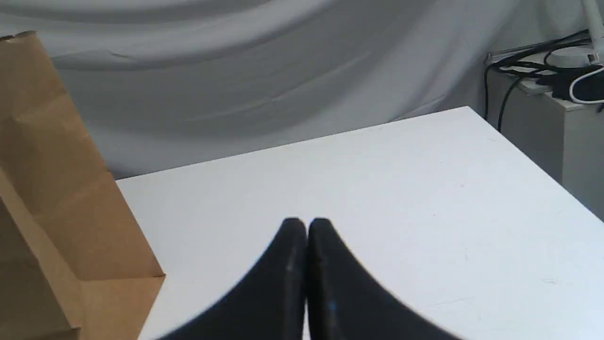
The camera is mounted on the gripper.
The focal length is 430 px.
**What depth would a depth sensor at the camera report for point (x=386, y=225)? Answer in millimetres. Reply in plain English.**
Relative to the camera, point (x=386, y=225) sits at a depth of 466 mm.

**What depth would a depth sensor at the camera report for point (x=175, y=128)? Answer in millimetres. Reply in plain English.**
Relative to the camera, point (x=175, y=128) sits at a depth of 1159 mm.

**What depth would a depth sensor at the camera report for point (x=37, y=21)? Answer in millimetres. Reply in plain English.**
Relative to the camera, point (x=37, y=21) sits at a depth of 979 mm.

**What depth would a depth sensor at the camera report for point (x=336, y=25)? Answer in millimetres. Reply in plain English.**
Relative to the camera, point (x=336, y=25) sits at a depth of 1138 mm.

